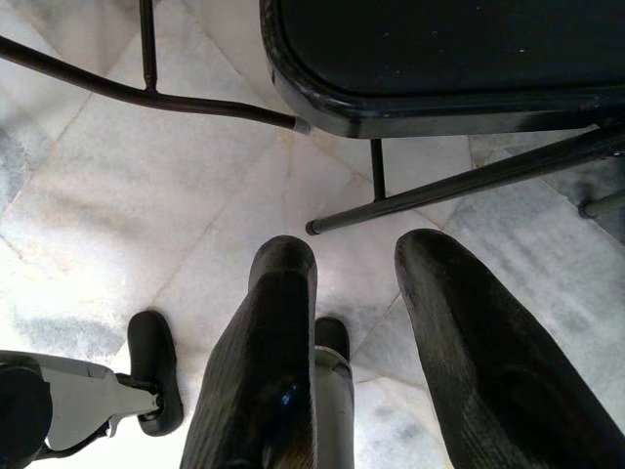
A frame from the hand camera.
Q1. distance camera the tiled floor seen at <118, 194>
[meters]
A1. About 0.676 meters.

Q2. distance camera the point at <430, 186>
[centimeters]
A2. About 40.7 centimeters.

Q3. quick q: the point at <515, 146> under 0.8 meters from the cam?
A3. Yes.

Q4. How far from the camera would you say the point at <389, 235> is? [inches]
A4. About 25.3 inches.

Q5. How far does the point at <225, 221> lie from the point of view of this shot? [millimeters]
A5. About 656 millimeters.

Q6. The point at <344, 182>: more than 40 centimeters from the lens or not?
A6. Yes.

